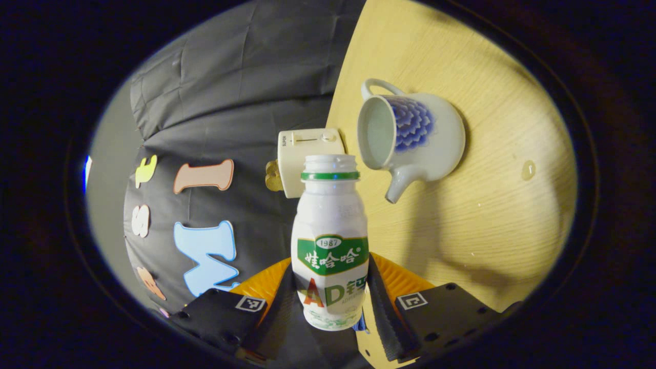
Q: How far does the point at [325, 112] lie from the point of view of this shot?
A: 55.2 centimeters
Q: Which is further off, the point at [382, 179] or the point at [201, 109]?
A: The point at [201, 109]
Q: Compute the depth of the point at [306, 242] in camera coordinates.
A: 9.0 centimeters
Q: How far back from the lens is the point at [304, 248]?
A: 9.1 centimeters
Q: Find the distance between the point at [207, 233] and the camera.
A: 41.4 centimeters
